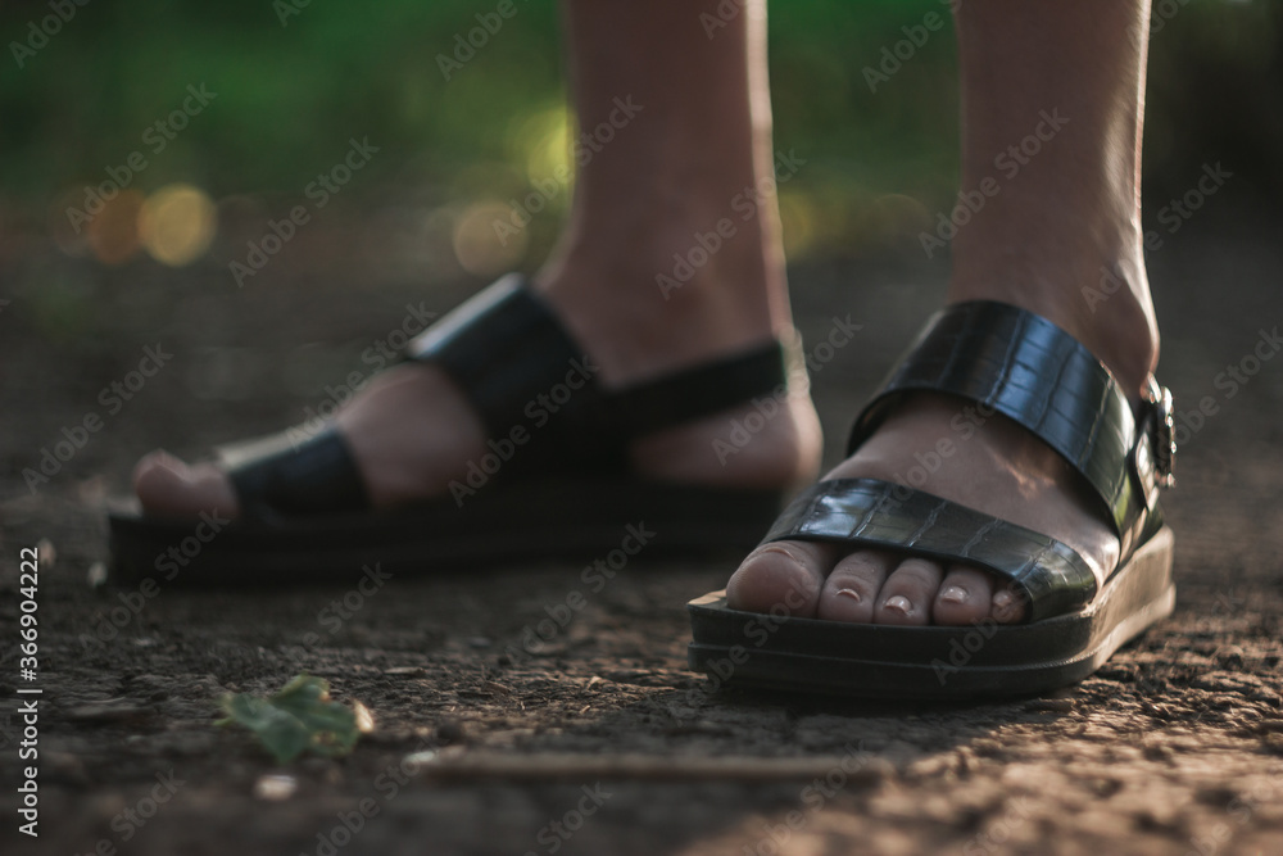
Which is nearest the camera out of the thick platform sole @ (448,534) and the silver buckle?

silver buckle

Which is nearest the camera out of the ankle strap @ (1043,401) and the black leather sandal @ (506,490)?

ankle strap

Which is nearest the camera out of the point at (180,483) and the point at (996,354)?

point at (996,354)

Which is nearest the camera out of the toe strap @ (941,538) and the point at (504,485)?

toe strap @ (941,538)

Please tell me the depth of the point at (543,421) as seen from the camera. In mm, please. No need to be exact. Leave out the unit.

680

